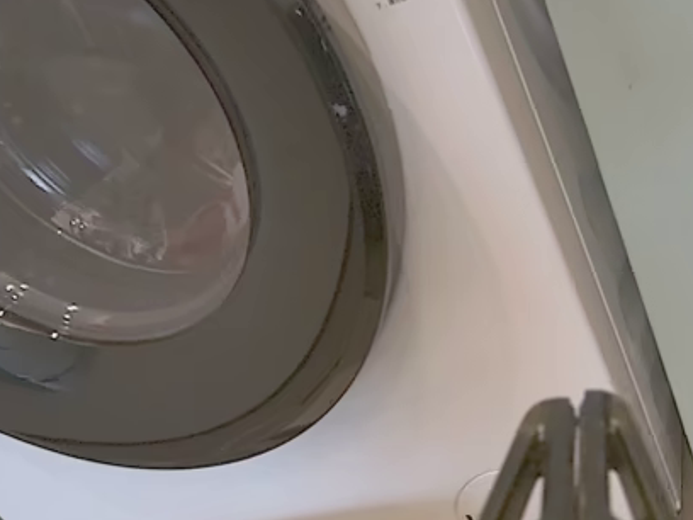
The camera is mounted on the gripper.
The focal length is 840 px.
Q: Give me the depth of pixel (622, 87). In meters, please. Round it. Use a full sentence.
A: Pixel (622, 87) appears at a camera distance of 0.45 meters.
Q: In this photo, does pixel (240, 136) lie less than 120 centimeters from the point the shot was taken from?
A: Yes
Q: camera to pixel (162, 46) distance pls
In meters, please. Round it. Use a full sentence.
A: Looking through the camera, pixel (162, 46) is about 0.54 meters away.
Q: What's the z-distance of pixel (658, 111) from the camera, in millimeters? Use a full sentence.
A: Along the camera's viewing axis, pixel (658, 111) is 454 millimeters out.
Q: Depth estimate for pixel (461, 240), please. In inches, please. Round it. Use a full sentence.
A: Looking through the camera, pixel (461, 240) is about 21 inches away.
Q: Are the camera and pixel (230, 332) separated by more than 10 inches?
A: Yes
